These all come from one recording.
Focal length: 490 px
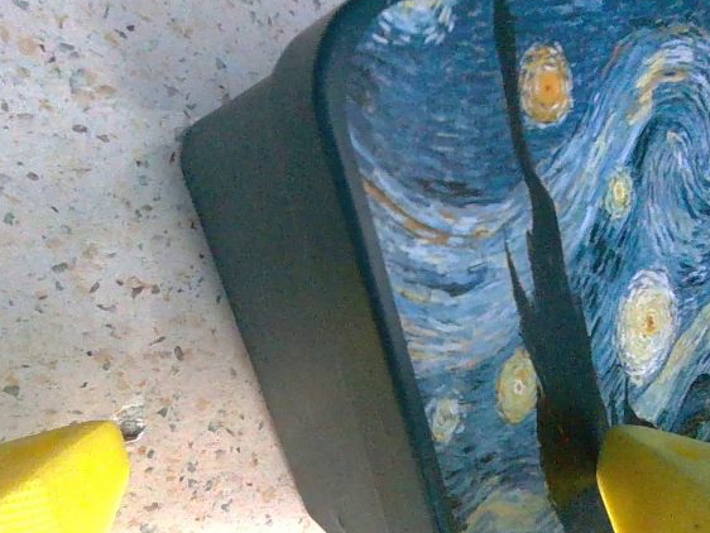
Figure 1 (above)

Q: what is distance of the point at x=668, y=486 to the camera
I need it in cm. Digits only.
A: 7.3
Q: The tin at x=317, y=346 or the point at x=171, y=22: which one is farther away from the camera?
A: point at x=171, y=22
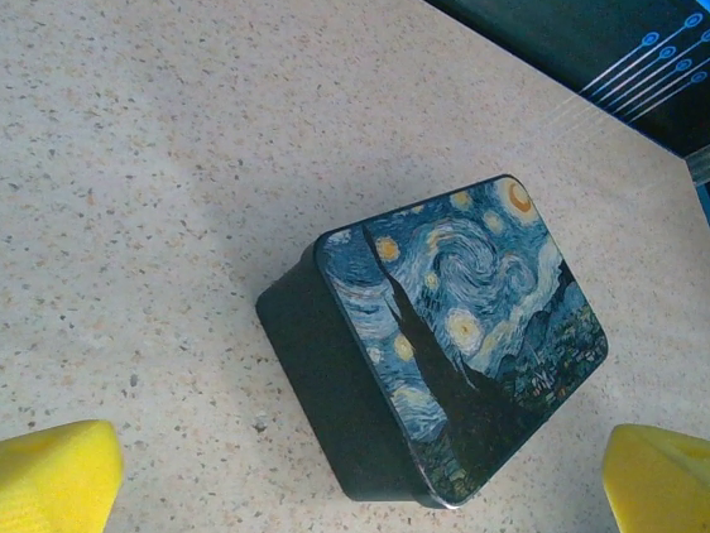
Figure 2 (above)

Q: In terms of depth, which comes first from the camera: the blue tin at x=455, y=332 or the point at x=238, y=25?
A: blue tin at x=455, y=332
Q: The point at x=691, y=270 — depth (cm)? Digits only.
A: 59.7
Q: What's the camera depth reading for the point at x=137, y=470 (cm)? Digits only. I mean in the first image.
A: 11.9
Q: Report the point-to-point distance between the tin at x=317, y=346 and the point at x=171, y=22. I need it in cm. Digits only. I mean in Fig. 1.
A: 8.7
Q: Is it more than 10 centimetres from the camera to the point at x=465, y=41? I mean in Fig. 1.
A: no
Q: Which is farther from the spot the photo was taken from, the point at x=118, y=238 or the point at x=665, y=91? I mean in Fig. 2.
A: point at x=665, y=91
